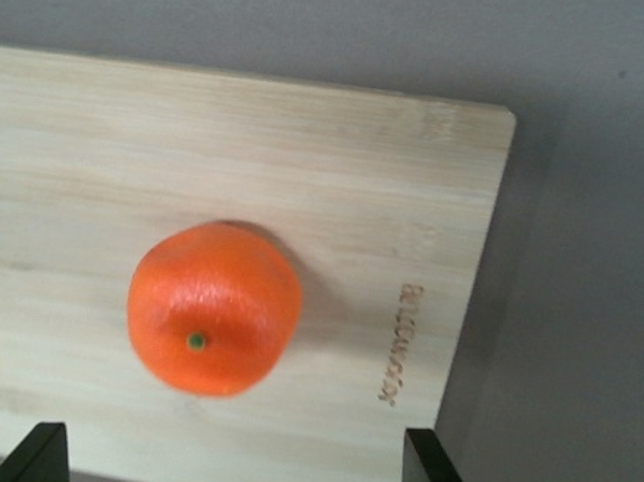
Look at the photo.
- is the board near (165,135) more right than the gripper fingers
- no
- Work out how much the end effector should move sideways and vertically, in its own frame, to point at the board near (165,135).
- left: 3.8 cm, then up: 10.2 cm
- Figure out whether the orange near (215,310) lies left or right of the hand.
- left
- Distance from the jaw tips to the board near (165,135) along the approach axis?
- about 10.2 cm
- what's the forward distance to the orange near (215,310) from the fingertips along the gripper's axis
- about 6.6 cm
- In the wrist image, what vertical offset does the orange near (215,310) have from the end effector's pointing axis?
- up: 3.0 cm
